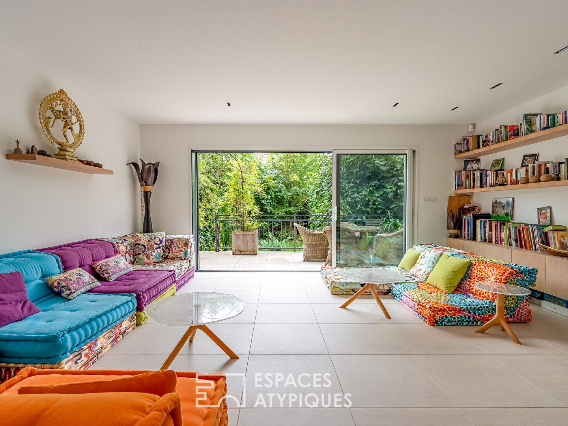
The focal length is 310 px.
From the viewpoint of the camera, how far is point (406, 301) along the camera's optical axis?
3656 millimetres

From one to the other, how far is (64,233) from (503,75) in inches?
196

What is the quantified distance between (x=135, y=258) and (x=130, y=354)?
2.14 metres

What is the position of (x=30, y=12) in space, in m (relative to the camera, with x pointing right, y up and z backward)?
(-1.77, 1.40, -2.07)

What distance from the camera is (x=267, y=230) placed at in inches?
321

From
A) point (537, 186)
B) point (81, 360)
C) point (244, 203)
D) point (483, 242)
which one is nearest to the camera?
point (81, 360)

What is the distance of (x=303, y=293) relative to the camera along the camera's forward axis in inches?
165

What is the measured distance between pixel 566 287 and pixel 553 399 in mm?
1838

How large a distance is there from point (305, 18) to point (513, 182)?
3642 mm

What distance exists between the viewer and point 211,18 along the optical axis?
2206 millimetres

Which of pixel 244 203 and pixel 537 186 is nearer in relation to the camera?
pixel 537 186

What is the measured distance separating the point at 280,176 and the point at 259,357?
7133 mm

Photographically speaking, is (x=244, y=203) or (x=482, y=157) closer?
(x=482, y=157)

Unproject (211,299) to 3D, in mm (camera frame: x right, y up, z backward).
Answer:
(-603, -713, -2501)

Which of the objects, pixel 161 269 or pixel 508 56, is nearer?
pixel 508 56

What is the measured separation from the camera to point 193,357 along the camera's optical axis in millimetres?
2370

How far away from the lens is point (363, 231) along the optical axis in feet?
17.6

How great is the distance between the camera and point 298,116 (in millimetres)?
4744

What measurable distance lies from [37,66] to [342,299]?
4.19 meters

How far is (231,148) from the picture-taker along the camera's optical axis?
5199mm

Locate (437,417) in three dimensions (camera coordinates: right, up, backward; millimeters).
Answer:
(865, -1154, -1756)

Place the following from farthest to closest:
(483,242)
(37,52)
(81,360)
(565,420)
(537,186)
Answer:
(483,242) > (537,186) > (37,52) > (81,360) > (565,420)

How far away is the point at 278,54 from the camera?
108 inches
